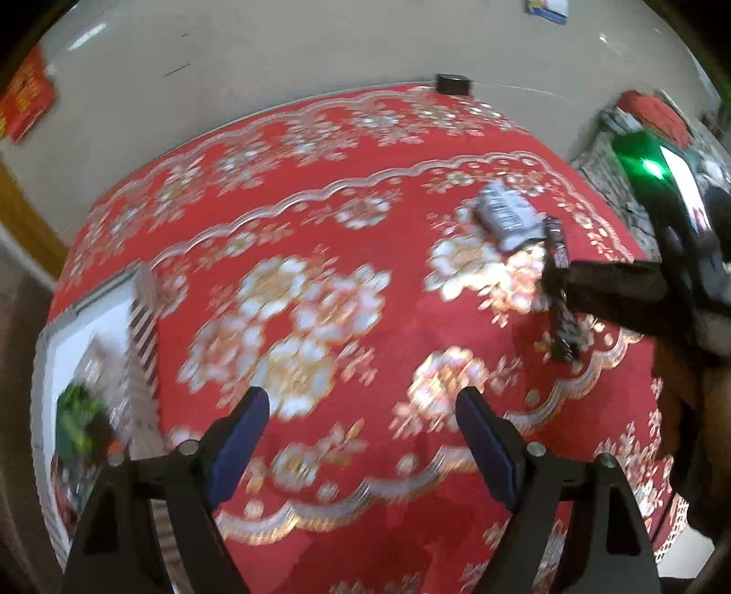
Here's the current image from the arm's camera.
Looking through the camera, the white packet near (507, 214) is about 208 mm away.
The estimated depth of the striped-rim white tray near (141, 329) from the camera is 176 mm.
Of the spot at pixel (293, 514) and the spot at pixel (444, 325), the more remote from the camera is the spot at pixel (444, 325).
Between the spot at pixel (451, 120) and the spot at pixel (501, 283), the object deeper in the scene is the spot at pixel (451, 120).
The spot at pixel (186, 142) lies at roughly 386 mm from the camera.
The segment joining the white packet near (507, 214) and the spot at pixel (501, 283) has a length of 63 mm.
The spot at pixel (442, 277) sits 209 mm from the camera.
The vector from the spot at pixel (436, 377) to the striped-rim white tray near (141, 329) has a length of 228 mm.
